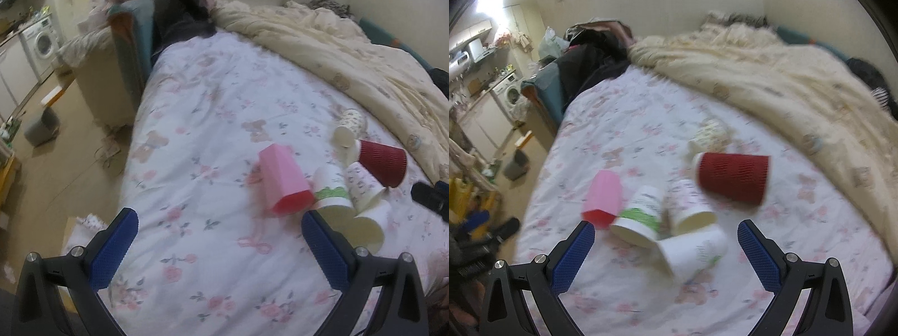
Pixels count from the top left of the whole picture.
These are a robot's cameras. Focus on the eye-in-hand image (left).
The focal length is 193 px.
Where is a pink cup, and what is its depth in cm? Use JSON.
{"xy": [282, 180], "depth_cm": 23.8}
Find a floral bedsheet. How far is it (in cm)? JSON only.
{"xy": [212, 130], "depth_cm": 34.7}
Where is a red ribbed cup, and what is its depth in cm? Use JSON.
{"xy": [382, 164], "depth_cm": 26.4}
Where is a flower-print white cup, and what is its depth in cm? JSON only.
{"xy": [363, 186], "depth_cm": 23.4}
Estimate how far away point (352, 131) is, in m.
0.32
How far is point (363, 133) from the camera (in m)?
0.34
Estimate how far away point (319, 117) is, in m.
0.41
